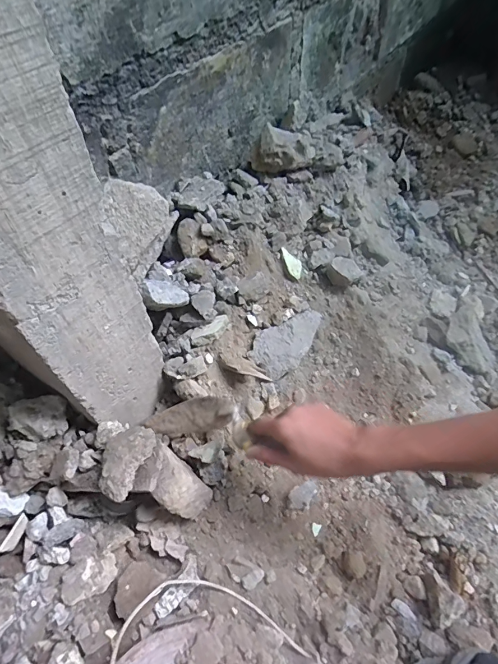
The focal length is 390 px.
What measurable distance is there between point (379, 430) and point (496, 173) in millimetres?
939

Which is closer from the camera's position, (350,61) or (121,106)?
(121,106)

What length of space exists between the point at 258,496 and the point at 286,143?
0.548 metres

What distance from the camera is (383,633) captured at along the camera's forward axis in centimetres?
47.6

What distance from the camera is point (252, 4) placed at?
1.868ft

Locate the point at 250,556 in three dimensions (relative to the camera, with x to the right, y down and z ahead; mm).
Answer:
(3, 307, 530)

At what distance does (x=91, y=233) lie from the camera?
0.345m

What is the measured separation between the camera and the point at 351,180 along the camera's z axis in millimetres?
692

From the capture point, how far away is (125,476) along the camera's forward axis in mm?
446

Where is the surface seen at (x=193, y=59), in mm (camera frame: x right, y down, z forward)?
(-77, -374, 533)

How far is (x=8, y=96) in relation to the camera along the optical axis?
24.4 centimetres

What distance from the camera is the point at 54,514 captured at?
1.606ft

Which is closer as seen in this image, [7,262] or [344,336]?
[7,262]

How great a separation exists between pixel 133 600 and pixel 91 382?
28.1 centimetres

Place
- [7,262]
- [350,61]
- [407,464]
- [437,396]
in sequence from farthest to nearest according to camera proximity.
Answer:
[350,61]
[437,396]
[407,464]
[7,262]

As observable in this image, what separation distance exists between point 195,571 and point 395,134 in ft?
3.242

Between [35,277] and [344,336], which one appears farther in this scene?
[344,336]

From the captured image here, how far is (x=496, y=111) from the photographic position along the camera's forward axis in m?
1.071

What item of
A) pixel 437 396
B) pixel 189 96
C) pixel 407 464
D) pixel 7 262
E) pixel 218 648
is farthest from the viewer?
pixel 437 396

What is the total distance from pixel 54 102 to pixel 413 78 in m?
1.223

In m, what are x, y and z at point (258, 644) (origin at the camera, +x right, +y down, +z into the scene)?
(0.012, 0.368, 0.457)

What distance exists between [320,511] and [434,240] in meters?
0.599

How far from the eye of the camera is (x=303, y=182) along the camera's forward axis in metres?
0.666
